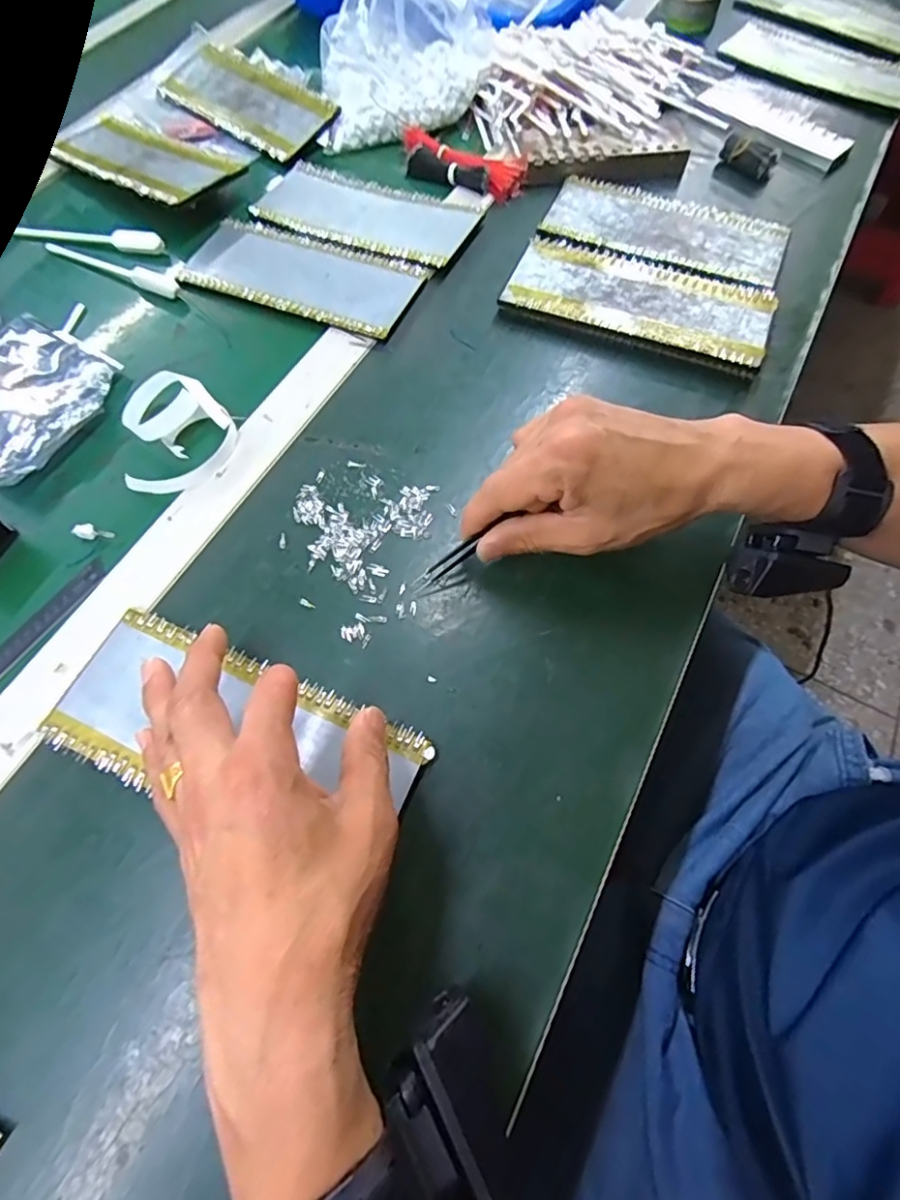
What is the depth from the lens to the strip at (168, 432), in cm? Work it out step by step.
Opposite edges: (166, 370), (166, 495)
Actual size parallel to the image plane: about 8.7 cm
Size in pixels = 495 - 370 = 125 px
Focal length: about 560 px
Depth = focal length * actual size / size in pixels = 560 * 8.7 / 125 = 39.0 cm
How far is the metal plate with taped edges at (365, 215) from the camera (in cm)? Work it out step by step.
Opposite edges: (268, 189), (465, 243)
Actual size parallel to the image plane: about 18.3 cm
Size in pixels = sqrt((465 - 268)^2 + (243 - 189)^2) = 204 px
Depth = focal length * actual size / size in pixels = 560 * 18.3 / 204 = 50.2 cm
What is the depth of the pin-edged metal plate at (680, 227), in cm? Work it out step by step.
Opposite edges: (554, 198), (783, 259)
Actual size parallel to the image plane: about 20.4 cm
Size in pixels = sqrt((783 - 554)^2 + (259 - 198)^2) = 237 px
Depth = focal length * actual size / size in pixels = 560 * 20.4 / 237 = 48.2 cm
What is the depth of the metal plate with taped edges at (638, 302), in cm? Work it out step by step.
Opposite edges: (513, 270), (768, 335)
Actual size parallel to the image plane: about 20.7 cm
Size in pixels = sqrt((768 - 513)^2 + (335 - 270)^2) = 263 px
Depth = focal length * actual size / size in pixels = 560 * 20.7 / 263 = 44.1 cm
